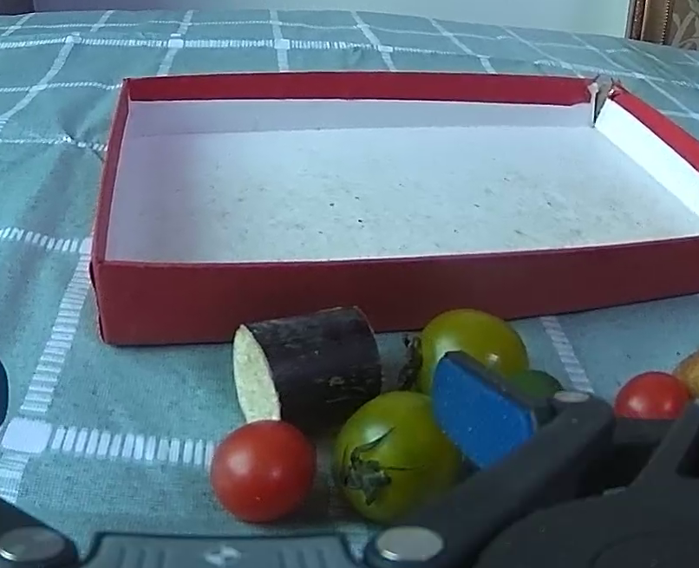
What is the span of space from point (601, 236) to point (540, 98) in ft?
0.460

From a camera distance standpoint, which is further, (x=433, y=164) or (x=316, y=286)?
(x=433, y=164)

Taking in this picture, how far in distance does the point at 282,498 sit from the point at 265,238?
141 mm

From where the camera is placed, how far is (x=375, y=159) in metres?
0.348

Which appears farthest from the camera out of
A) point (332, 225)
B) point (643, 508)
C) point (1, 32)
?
point (1, 32)

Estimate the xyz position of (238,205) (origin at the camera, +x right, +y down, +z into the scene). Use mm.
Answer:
(-51, -36, 293)

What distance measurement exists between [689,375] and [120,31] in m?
0.563

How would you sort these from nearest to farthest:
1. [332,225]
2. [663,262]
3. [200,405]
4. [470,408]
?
1. [470,408]
2. [200,405]
3. [663,262]
4. [332,225]

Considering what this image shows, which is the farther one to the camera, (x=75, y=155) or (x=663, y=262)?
(x=75, y=155)

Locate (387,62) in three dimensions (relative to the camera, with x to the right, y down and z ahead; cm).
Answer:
(3.6, -18.4, 52.1)

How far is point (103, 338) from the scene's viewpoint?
206 millimetres

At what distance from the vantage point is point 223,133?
14.08 inches

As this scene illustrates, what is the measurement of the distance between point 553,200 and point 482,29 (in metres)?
0.432

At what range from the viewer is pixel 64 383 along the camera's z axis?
7.49 inches

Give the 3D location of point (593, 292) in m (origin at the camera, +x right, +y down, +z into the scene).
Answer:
(0.099, 0.006, 0.248)

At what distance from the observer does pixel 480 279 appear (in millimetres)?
226

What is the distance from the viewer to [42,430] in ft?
0.566

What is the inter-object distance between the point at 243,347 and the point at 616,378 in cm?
13.8

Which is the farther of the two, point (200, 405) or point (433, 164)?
point (433, 164)

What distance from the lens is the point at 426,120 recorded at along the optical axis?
0.391m

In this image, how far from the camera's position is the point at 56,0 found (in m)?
1.197

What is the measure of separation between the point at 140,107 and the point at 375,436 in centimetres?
25.9

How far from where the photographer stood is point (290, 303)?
0.211 meters
